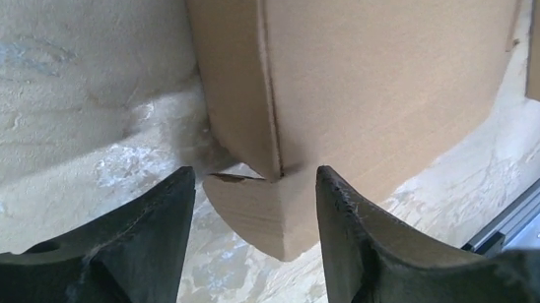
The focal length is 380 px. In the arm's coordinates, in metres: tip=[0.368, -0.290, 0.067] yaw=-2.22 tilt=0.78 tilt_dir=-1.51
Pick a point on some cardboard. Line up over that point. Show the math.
Cardboard: at (354, 21)
Going straight down, the gripper lands at: (242, 165)
Gap right in the picture ≈ 0.038 m
Gap up in the picture ≈ 0.057 m
Picture right, in the arm's axes = (cos(yaw), sin(yaw)) = (cos(-2.22), sin(-2.22)) = (-0.605, -0.797)
Picture up, in the arm's axes = (-sin(yaw), cos(yaw)) = (0.797, -0.605)
Move = gap right × picture right + gap up × picture up = 0.038 × (-0.605, -0.797) + 0.057 × (0.797, -0.605) = (0.022, -0.065) m
New position = tip + move = (0.368, -0.290) + (0.022, -0.065) = (0.390, -0.355) m
Length of the move = √(0.022² + (-0.065)²) = 0.069 m
Lined up before moving (within 0.02 m)? 0.069 ≥ 0.02, so no
